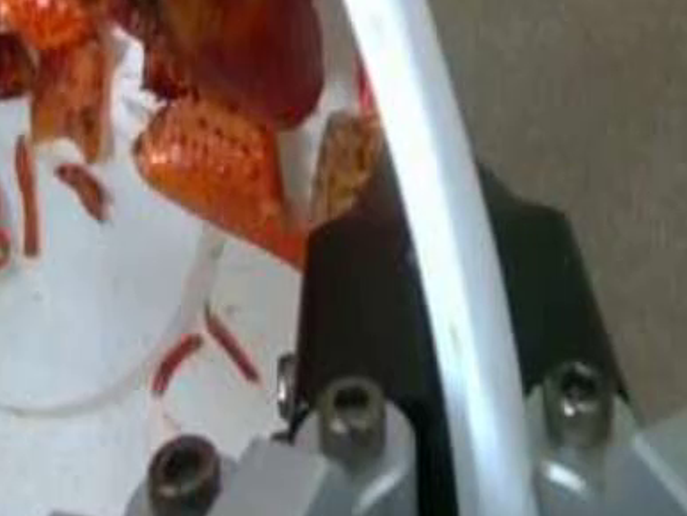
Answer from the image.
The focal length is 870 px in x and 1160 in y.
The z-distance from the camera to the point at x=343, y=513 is 0.09 m.
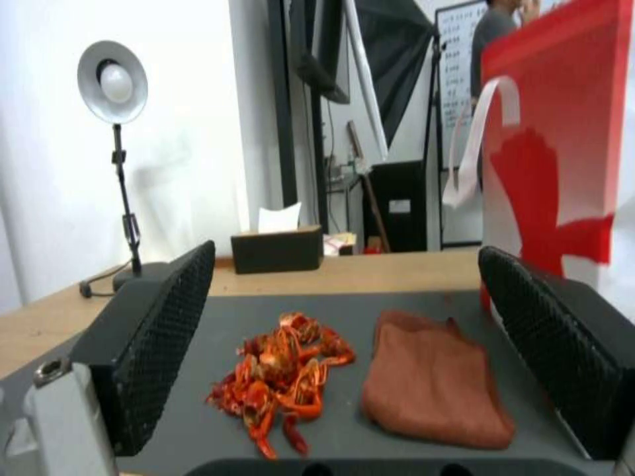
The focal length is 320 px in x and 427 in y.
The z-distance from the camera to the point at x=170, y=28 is 0.91 m.
